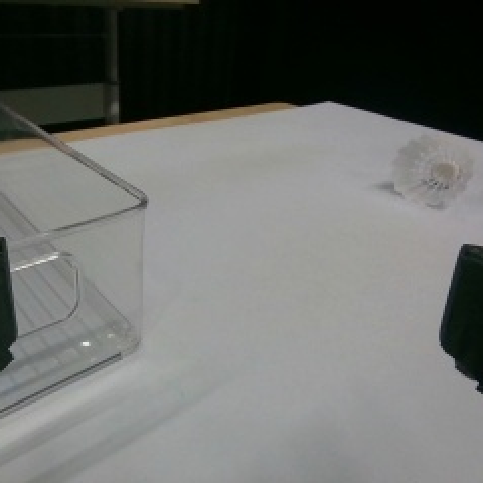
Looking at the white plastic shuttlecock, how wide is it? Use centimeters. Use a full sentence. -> The white plastic shuttlecock measures 6.2 centimeters across.
